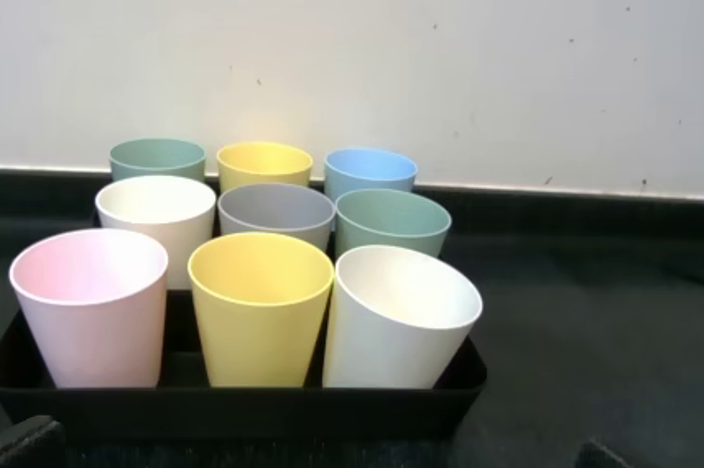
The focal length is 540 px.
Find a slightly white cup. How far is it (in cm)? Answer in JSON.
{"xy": [407, 301], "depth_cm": 30.5}
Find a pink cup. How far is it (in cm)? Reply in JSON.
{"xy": [89, 276], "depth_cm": 29.0}
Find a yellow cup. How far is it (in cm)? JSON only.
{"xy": [260, 273], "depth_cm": 30.6}
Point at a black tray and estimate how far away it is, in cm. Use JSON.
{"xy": [183, 409], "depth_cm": 26.6}
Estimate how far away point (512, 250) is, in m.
0.51
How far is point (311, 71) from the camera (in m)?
0.44
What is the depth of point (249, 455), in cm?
28.6
